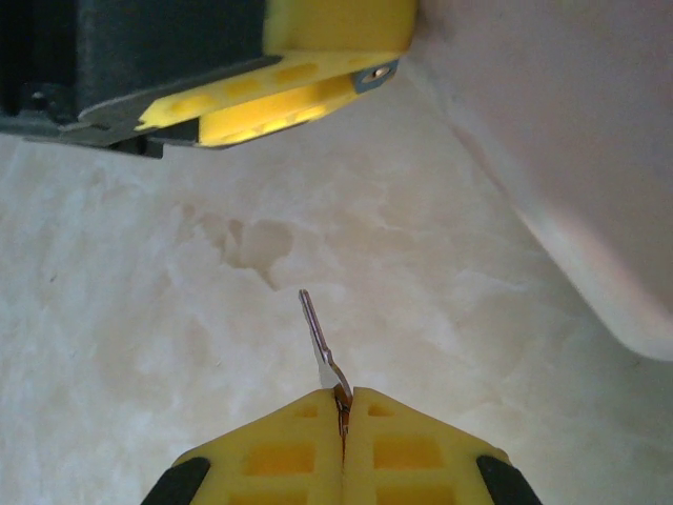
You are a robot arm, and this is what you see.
- need distance point (390,154) to point (525,416)
A: 4.1 inches
B: 8.3 inches
C: 2.1 inches
D: 1.0 inches
- A
- Along the viewing direction, how far away is point (159,200)?
A: 6.3 inches
B: 12.6 inches
C: 8.9 inches
- C
- How far is point (36,28) away from point (281,477)?
A: 3.6 inches
B: 11.5 inches
C: 6.5 inches
- A
- Which sits in front relative to the camera, point (333,152) or point (525,416)?
A: point (525,416)
B: point (333,152)
- A
- Point (281,477) — depth?
A: 2.3 inches
B: 1.1 inches
C: 1.6 inches
D: 0.8 inches
- A
- So how far away from us is point (36,28) in this picture?
A: 3.1 inches
B: 2.0 inches
- A
